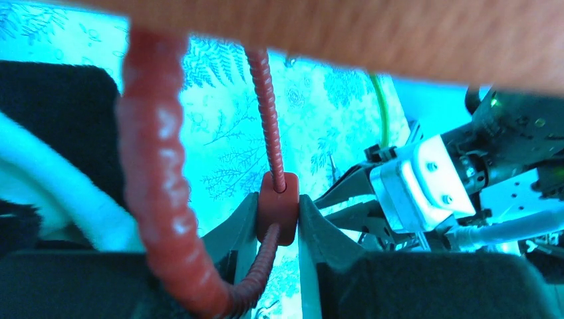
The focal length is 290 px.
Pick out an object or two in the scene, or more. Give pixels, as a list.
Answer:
- reddish-brown cord stopper [279,220]
- ribbed red cord [266,100]

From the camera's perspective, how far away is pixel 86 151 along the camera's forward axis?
117 mm

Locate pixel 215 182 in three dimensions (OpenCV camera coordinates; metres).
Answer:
(-0.063, 0.018, 0.263)

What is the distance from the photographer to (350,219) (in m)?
0.261

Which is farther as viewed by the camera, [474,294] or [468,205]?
[468,205]

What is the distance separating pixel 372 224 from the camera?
238 millimetres

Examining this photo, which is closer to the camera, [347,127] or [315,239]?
[315,239]

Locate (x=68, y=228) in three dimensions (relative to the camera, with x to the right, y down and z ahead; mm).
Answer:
(-92, 28, 121)

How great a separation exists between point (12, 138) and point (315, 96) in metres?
0.353

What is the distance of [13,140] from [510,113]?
23.9cm

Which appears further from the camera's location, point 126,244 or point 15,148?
point 126,244

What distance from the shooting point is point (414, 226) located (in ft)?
0.536

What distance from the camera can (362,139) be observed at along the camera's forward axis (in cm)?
49.8

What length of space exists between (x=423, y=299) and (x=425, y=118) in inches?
31.53

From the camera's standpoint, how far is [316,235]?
86 mm

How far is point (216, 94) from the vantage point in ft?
0.917

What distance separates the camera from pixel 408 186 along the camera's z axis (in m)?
0.157

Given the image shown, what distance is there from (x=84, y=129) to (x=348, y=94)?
1.399 feet
